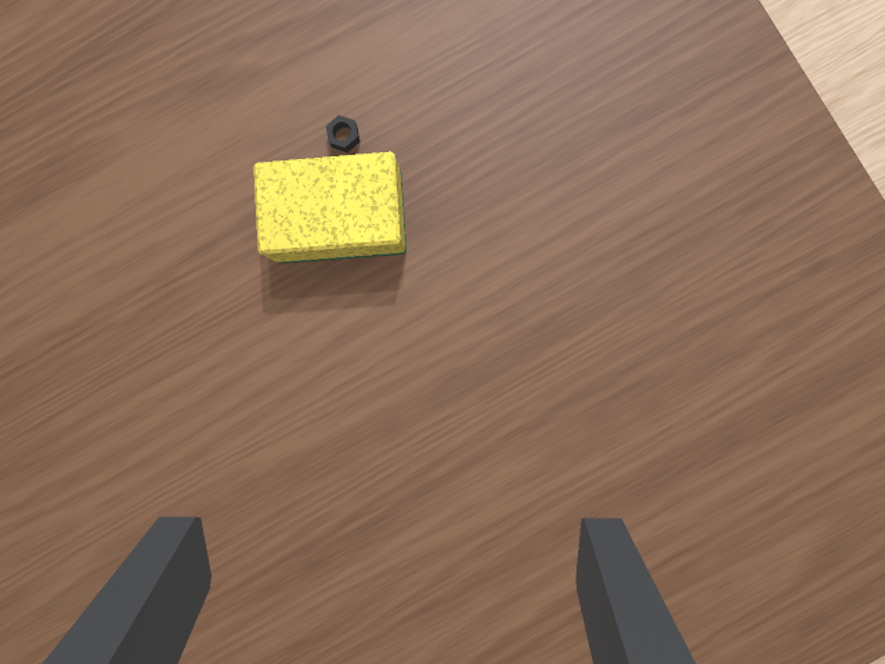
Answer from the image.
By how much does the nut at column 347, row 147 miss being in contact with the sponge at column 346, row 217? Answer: 1.5 cm
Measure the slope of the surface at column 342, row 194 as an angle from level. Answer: 0°
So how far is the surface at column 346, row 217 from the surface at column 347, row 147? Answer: 6.3 cm
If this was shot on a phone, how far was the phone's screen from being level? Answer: 4°
